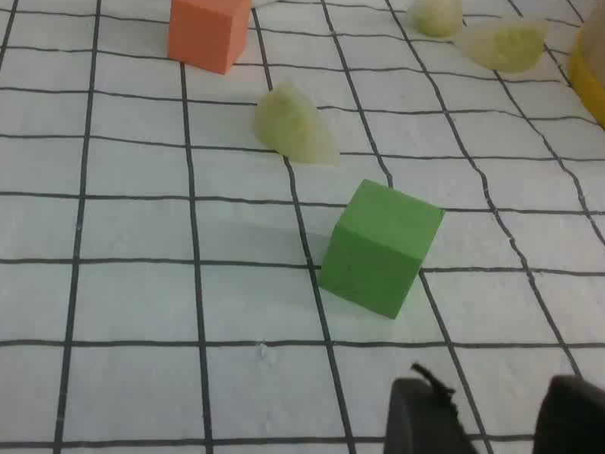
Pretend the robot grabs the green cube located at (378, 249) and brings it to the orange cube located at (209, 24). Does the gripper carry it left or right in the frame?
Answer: left
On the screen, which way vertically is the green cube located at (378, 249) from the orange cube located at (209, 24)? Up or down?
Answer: down
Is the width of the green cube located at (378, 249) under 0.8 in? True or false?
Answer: false
